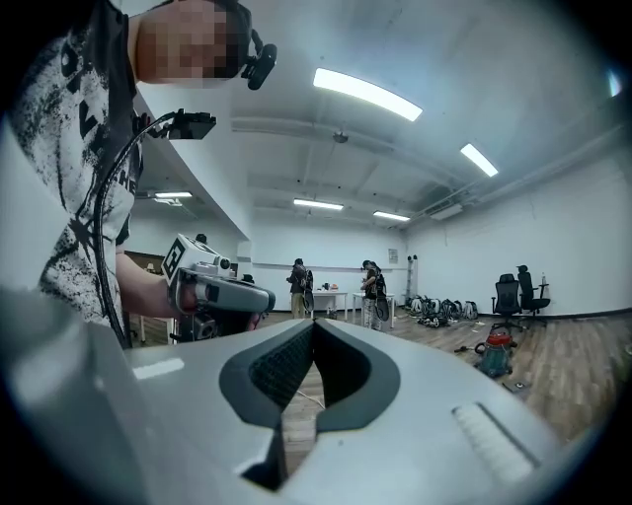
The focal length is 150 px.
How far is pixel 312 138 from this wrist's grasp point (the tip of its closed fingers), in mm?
2888

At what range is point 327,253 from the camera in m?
4.88

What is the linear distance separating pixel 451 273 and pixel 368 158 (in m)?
4.05

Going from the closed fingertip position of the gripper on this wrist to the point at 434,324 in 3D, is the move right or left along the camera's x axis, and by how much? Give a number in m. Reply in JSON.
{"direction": "right", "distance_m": 2.604}

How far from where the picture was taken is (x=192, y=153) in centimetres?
118.4

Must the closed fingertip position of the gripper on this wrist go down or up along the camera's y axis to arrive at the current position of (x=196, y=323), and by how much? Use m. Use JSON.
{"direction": "down", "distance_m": 0.032}

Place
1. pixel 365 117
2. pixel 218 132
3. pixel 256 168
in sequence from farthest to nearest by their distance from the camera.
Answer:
pixel 256 168, pixel 365 117, pixel 218 132

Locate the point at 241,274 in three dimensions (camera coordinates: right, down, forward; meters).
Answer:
(-2.218, 0.801, 4.151)

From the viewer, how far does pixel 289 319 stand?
3.68m

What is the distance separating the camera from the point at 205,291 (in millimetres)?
135

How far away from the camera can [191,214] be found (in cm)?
377.4

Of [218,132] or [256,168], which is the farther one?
[256,168]

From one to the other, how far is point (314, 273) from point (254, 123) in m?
4.15

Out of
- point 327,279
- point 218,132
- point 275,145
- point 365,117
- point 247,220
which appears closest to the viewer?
point 218,132

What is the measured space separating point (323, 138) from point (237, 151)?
1656 mm

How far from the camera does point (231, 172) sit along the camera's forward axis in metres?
2.38

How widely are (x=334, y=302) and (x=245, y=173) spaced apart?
14.570ft

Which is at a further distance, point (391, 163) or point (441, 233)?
point (441, 233)

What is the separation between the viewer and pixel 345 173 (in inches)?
128.23

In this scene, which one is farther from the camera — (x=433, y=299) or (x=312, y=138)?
(x=433, y=299)

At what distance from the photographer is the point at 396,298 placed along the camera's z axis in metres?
5.14

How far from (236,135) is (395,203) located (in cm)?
446.8

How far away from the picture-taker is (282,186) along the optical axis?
356.7 centimetres

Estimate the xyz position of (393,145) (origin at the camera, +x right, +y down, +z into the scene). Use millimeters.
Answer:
(1440, -1902, 2260)

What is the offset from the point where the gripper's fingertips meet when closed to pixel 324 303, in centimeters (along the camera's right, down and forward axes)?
(28.4, 173.0, 451.3)

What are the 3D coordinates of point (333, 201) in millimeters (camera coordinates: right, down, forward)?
(507, -1344, 4202)

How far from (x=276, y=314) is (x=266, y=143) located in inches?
168.05
